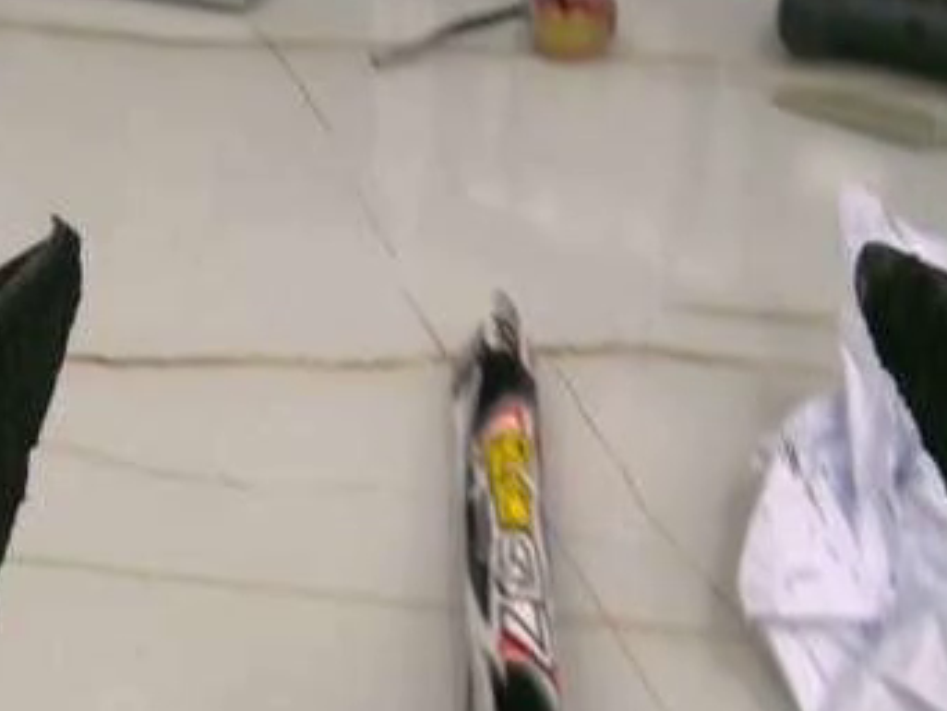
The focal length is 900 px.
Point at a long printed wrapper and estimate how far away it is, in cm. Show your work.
Pixel: (508, 574)
Endpoints: (460, 569), (548, 568)
Apparent size = √((548 - 460)² + (569 - 568)²) = 88 px
Actual size ≈ 3.0 cm
Distance from the camera = focal length × actual size / apparent size = 900 × 3.0 / 88 = 30.7 cm
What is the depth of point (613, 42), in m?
0.642
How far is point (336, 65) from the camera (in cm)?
63.6
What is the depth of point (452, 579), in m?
0.336
